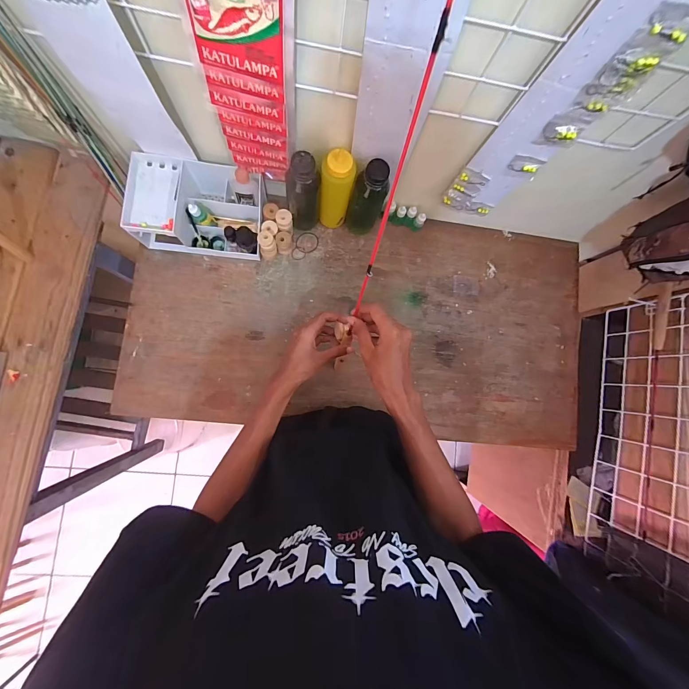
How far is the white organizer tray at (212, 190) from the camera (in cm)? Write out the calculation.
Endpoints: (123, 197), (261, 215)
Actual size ≈ 27.5 cm
Apparent size = √((261 - 123)² + (215 - 197)²) = 139 px
Focal length ≈ 320 px
Depth = focal length · actual size / apparent size = 320 · 27.5 / 139 = 63.3 cm
